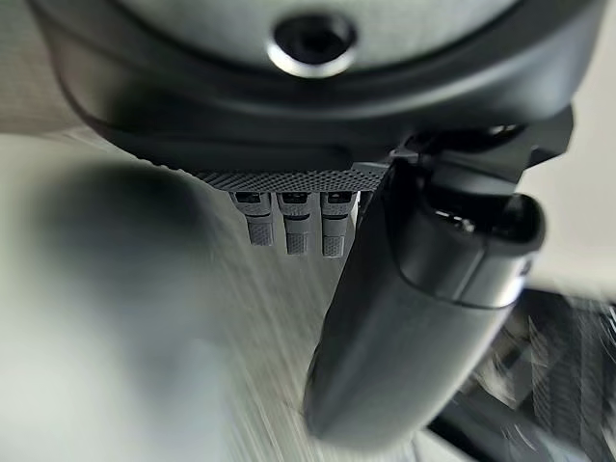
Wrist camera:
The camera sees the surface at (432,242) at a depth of 0.056 meters.
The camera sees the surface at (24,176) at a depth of 0.136 meters.
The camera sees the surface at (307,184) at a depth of 0.107 meters.
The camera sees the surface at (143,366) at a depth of 0.159 meters.
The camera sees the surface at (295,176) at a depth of 0.101 meters.
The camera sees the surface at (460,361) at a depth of 0.068 meters.
